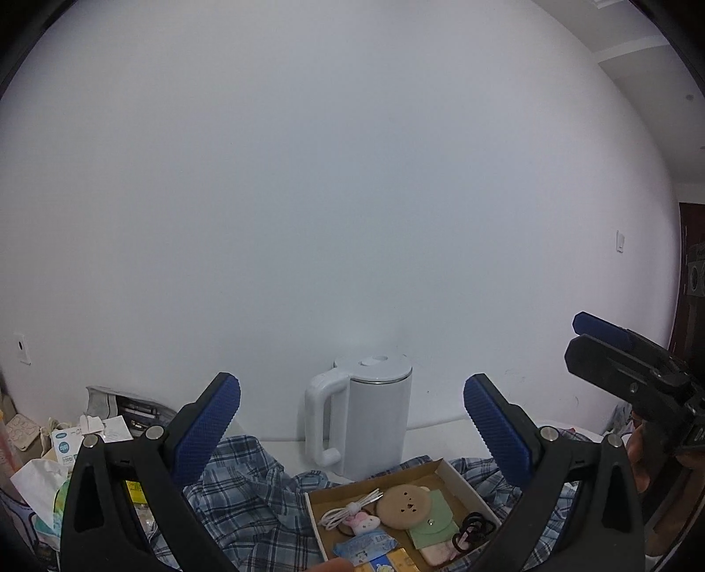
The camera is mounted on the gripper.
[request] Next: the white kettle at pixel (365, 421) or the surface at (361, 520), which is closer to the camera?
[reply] surface at (361, 520)
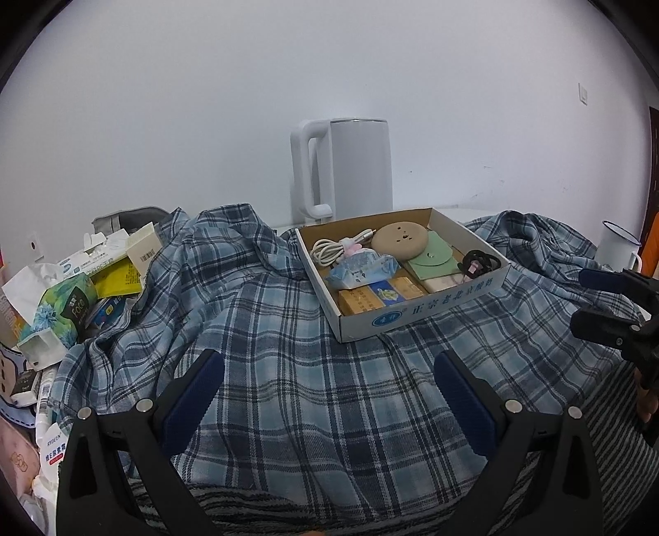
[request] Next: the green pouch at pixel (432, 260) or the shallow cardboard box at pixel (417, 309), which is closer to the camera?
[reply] shallow cardboard box
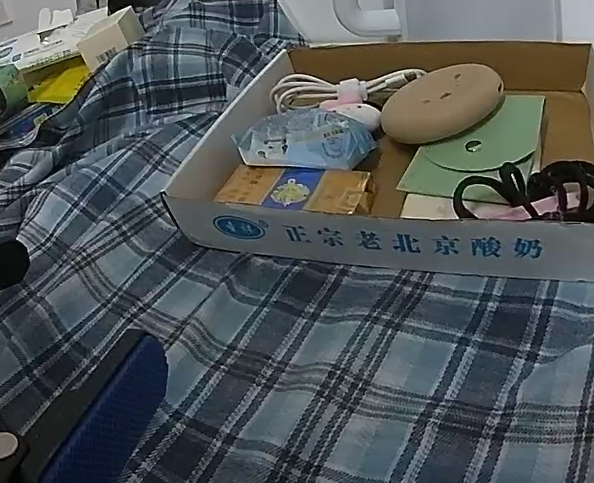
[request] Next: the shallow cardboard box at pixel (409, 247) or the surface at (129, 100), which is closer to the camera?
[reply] shallow cardboard box at pixel (409, 247)
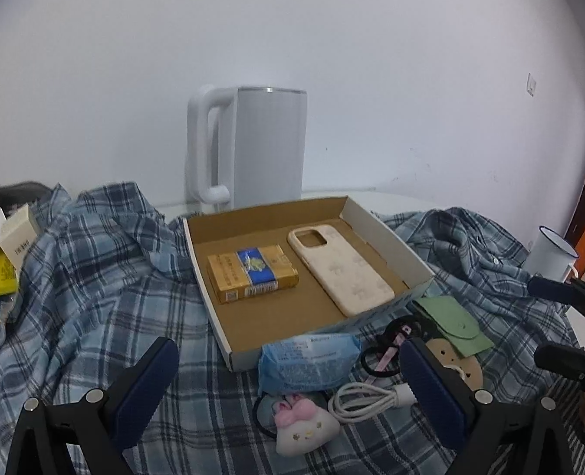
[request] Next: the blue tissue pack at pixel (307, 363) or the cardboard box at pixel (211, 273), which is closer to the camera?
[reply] blue tissue pack
